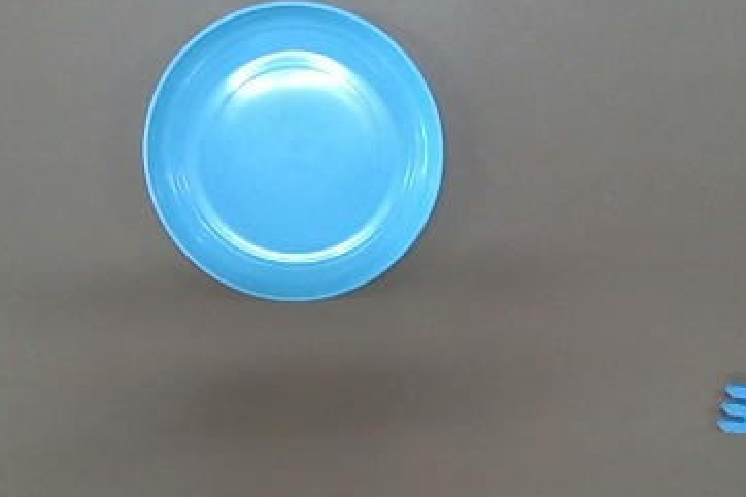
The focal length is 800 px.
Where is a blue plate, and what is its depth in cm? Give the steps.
Pixel: (293, 135)
Edges: (145, 151), (442, 151)
Apparent size = 442 − 145 = 297 px
Physical size ≈ 19.6 cm
Depth = focal length × physical size / apparent size = 800 × 19.6 / 297 = 52.8 cm
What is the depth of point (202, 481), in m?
0.59
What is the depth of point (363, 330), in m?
0.57
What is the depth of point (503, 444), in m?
0.59
